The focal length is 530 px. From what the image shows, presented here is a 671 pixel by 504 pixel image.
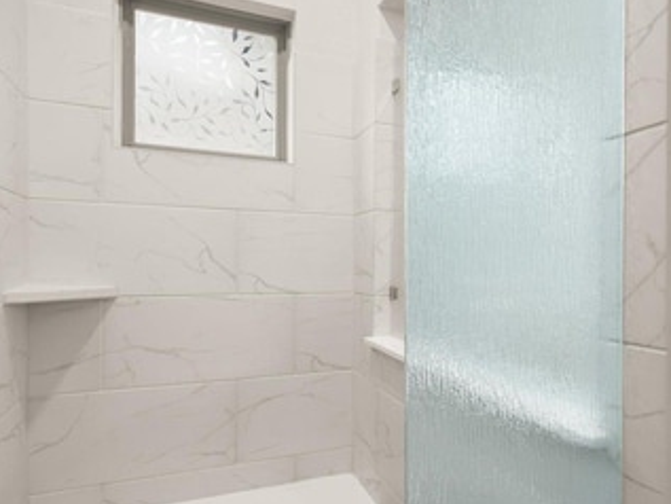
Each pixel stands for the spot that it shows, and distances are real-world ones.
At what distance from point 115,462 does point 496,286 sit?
159 centimetres

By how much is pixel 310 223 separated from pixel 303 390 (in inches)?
23.0

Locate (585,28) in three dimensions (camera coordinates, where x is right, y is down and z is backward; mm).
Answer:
(308, -274, -610)

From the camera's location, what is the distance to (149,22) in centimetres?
196

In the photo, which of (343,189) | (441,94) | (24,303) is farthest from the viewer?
(343,189)

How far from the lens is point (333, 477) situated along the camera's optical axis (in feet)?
6.25

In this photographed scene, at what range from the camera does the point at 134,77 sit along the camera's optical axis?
1.94m

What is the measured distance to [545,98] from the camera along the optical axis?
0.60 m

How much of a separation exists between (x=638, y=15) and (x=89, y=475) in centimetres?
186

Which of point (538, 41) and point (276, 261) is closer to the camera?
point (538, 41)

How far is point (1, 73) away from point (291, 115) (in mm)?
770

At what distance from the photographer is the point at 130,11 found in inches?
76.4

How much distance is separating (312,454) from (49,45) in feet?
4.89

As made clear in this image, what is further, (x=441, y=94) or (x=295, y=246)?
(x=295, y=246)

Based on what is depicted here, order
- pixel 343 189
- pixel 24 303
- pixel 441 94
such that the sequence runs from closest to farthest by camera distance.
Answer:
pixel 441 94 → pixel 24 303 → pixel 343 189

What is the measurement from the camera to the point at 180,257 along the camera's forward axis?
1.84 metres

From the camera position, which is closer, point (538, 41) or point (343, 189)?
point (538, 41)

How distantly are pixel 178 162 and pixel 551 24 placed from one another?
4.75 feet

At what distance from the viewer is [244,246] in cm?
189

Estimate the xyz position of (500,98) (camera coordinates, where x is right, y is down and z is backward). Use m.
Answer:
(0.19, -0.17, -0.58)

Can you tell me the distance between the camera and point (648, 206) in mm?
581

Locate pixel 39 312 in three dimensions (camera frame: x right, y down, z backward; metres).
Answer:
(-0.82, 0.18, -1.76)

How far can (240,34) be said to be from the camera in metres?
2.02
